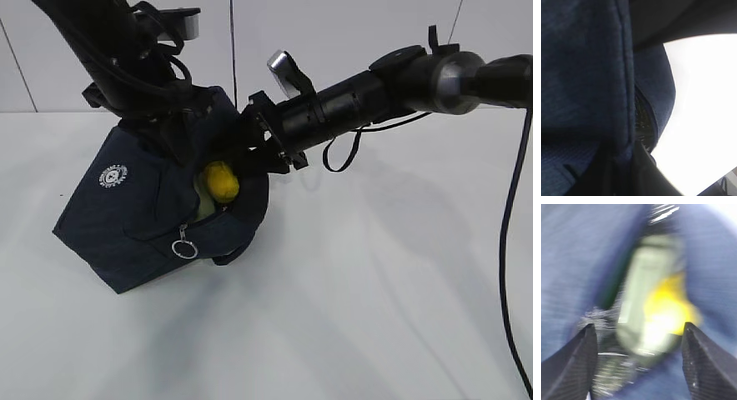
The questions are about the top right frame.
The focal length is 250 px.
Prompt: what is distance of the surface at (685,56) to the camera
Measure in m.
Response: Close to 0.309 meters.

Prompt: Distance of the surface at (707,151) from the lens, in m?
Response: About 0.340 meters from the camera.

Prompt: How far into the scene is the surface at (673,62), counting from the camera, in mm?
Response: That's 306 millimeters.

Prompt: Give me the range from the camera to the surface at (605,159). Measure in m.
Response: Around 0.097 meters.

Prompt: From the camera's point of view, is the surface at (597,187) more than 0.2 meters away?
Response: No

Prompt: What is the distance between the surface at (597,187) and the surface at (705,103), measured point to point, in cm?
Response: It's about 26.9 centimeters.

